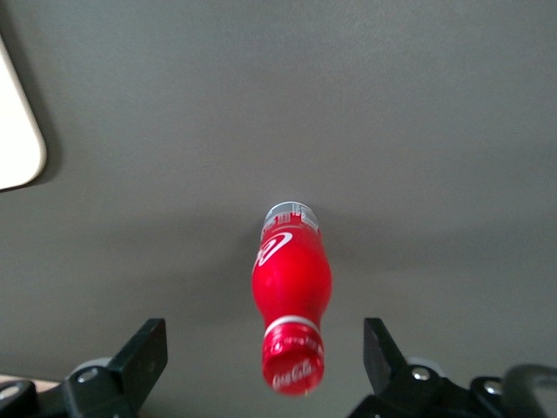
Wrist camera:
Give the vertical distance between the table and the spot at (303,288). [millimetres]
~130 mm.
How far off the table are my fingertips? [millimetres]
~151 mm.
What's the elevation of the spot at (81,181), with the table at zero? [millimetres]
~0 mm.
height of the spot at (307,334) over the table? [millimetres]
~161 mm.
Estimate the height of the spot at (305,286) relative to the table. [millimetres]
~128 mm.
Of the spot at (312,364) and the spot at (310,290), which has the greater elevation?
The spot at (312,364).
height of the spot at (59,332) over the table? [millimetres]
~0 mm.
